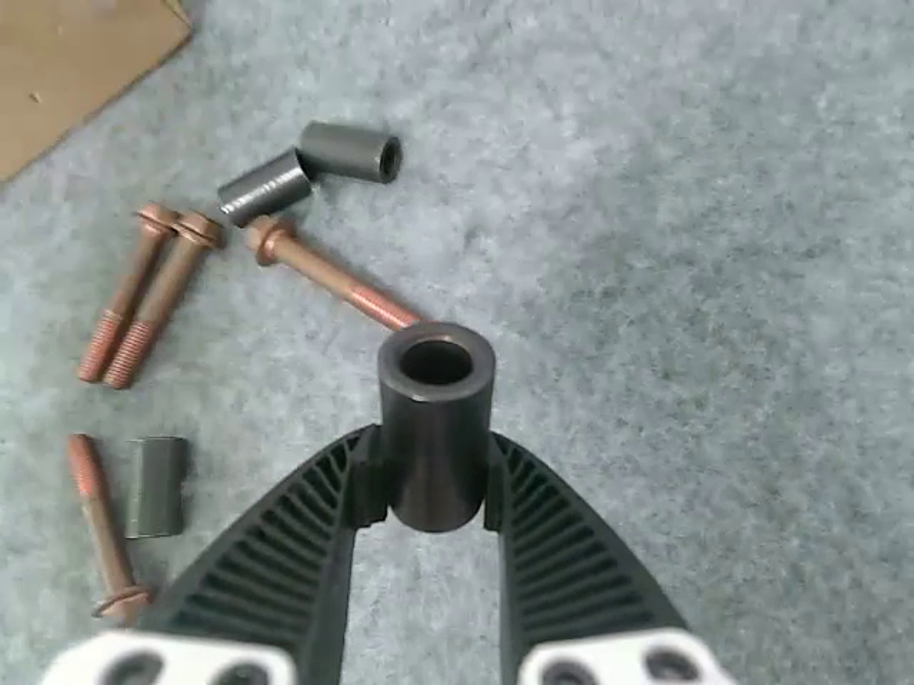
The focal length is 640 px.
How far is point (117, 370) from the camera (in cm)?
24.6
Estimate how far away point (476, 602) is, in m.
0.204
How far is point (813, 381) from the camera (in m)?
0.193
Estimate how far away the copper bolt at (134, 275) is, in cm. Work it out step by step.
Physical size ≈ 7.4 cm
Edge pixels: (94, 382), (161, 205)
Apparent size = √((161 - 94)² + (382 - 205)²) = 189 px
Depth = focal length × physical size / apparent size = 640 × 7.4 / 189 = 25.1 cm
